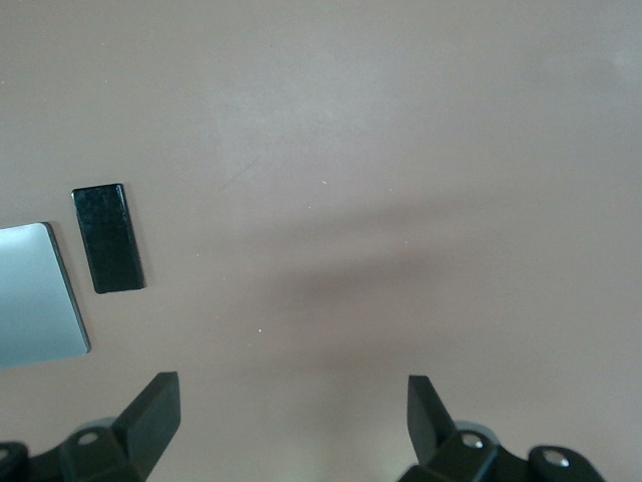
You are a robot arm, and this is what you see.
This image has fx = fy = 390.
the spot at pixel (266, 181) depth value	55.2 centimetres
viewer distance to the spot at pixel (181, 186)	55.4 centimetres
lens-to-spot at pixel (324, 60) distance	51.8 centimetres
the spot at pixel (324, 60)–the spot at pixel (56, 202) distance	43.3 centimetres
